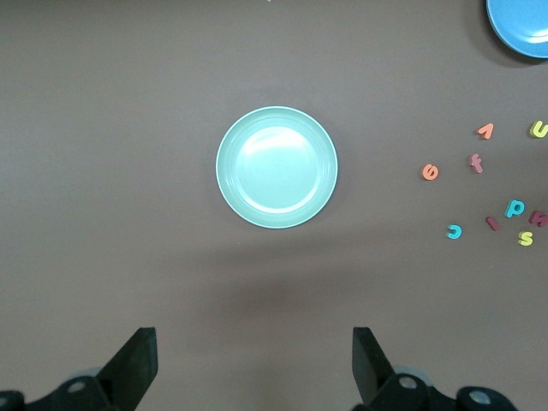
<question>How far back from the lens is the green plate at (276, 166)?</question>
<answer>The depth is 56 centimeters.</answer>
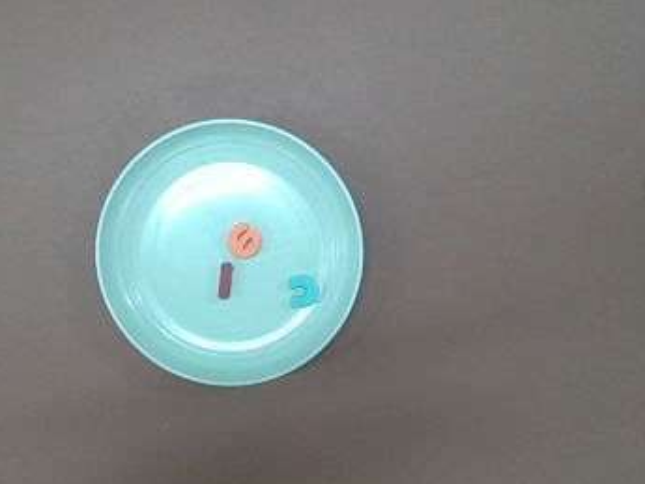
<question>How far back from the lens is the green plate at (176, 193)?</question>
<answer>The depth is 54 centimeters.</answer>
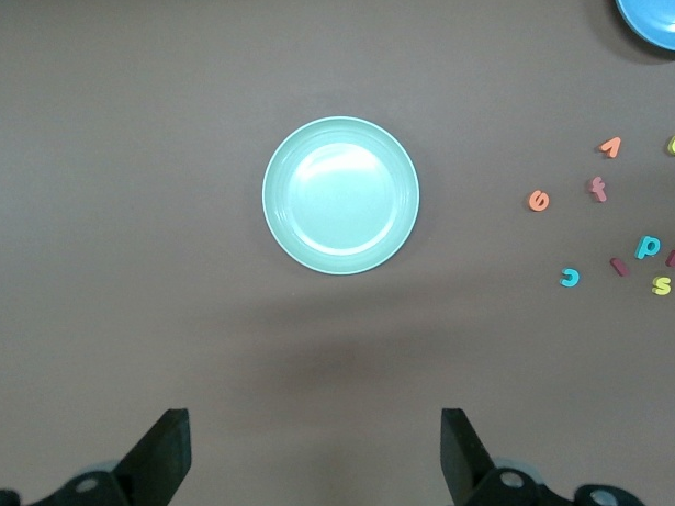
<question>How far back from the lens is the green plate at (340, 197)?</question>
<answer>The depth is 55 centimeters.</answer>
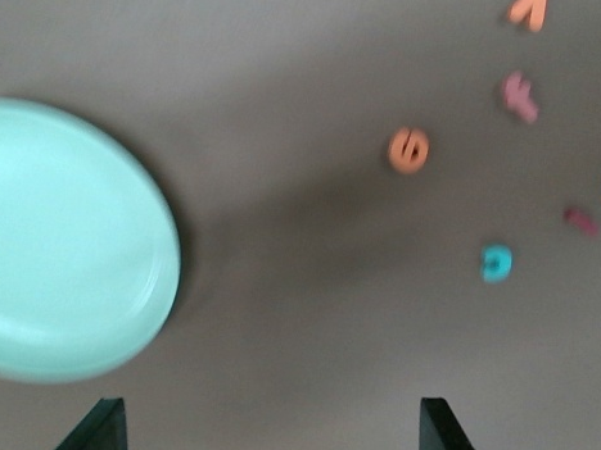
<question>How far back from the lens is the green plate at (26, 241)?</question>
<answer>The depth is 34 centimeters.</answer>
